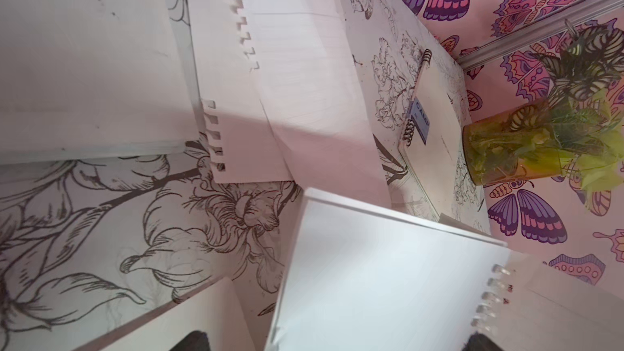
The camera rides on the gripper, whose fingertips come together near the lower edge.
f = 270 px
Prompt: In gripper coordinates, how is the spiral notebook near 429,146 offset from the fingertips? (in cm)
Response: Go 14 centimeters right, 5 centimeters down and 36 centimeters forward.

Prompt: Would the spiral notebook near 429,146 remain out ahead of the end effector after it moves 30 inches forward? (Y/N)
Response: N

